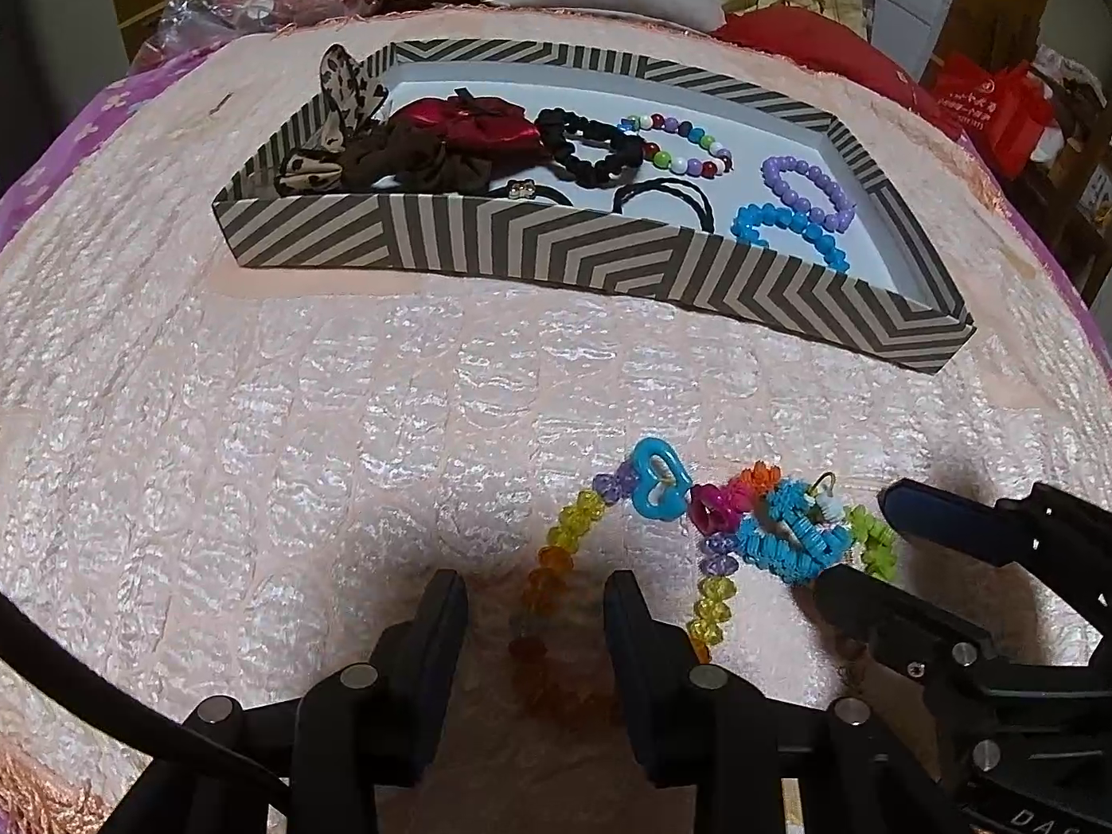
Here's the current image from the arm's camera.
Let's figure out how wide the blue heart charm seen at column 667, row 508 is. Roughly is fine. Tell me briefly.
Something like 15 mm.
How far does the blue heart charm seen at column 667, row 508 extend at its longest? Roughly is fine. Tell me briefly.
About 23 mm, I think.
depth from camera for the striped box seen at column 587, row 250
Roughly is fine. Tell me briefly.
Around 156 mm.
